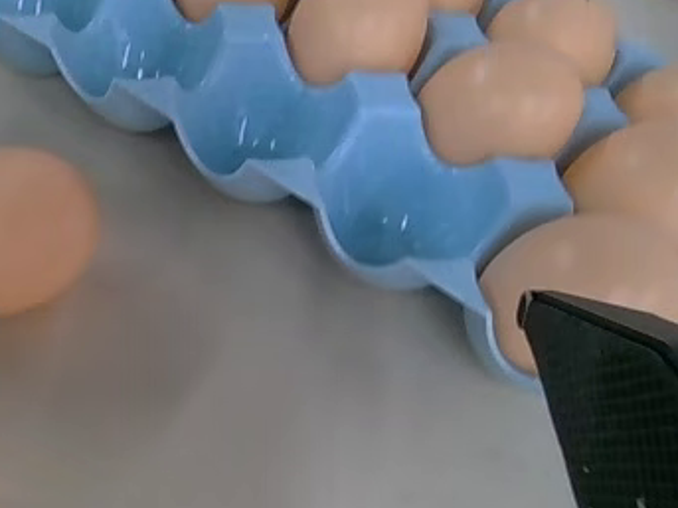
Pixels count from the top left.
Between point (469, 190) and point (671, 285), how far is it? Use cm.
roughly 5.6cm

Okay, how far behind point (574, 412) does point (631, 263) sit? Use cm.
roughly 10.9cm

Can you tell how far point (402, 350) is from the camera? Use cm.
roughly 20.9cm

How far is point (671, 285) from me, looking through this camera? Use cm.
roughly 20.1cm

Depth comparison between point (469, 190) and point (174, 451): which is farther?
point (469, 190)

